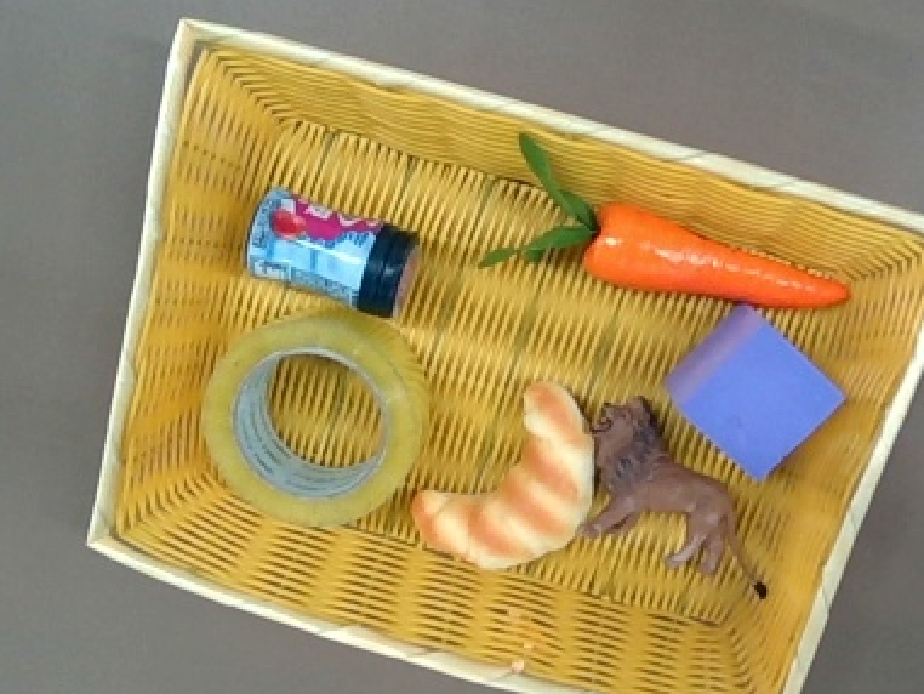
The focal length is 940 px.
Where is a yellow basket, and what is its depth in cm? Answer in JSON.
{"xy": [597, 627], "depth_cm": 53.6}
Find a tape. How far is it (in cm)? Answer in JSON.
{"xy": [297, 491], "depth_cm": 49.6}
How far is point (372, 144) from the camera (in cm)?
49.9
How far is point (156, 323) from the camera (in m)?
0.480
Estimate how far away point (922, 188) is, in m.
0.500
